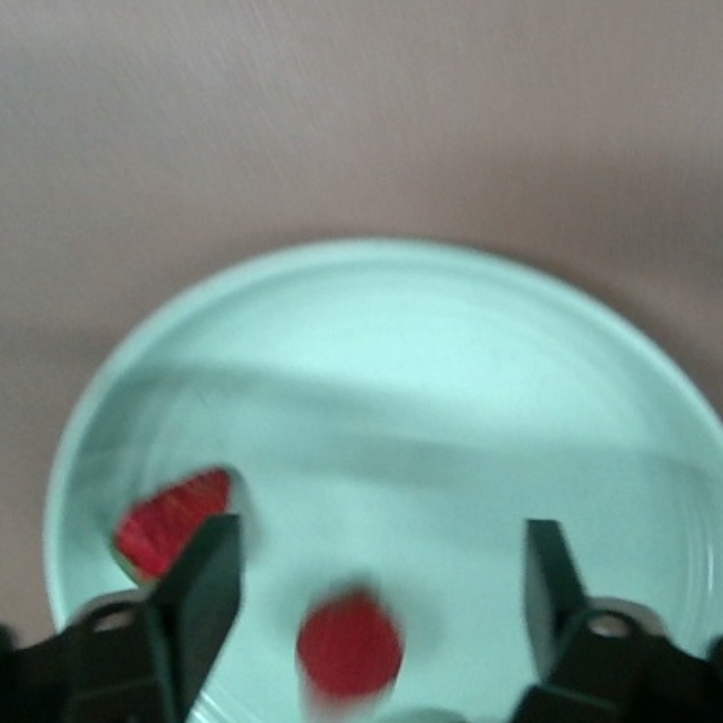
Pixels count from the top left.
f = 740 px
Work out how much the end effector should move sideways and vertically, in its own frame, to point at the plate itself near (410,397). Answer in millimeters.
Move 6 mm right and 30 mm up.
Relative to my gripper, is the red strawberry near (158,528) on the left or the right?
Left, judging by the image.
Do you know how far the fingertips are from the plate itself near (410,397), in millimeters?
Roughly 59 mm.
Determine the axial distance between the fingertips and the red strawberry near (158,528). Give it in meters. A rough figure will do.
0.04 m.
